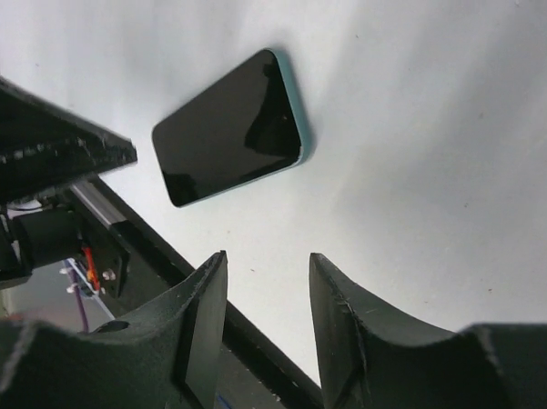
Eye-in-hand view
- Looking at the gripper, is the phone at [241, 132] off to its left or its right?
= left
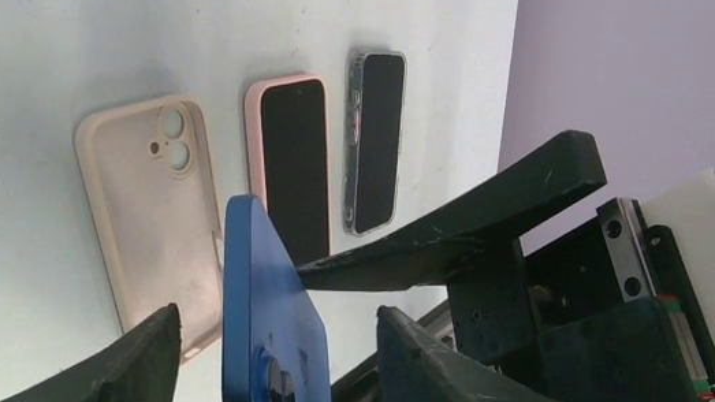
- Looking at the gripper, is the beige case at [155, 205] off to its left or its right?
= left
